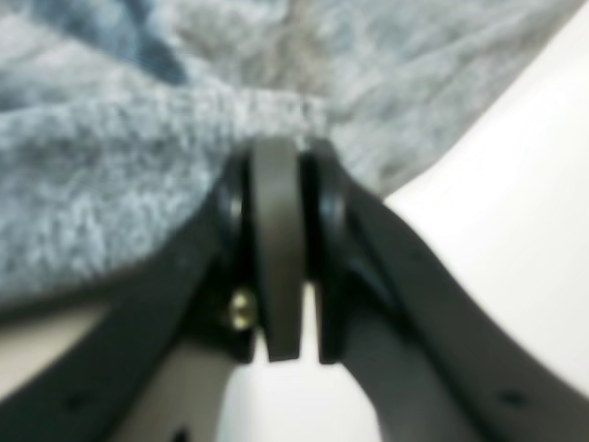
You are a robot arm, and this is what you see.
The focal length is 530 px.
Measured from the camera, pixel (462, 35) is 17cm away.
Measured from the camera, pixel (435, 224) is 17cm away.
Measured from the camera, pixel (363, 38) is 16cm away.
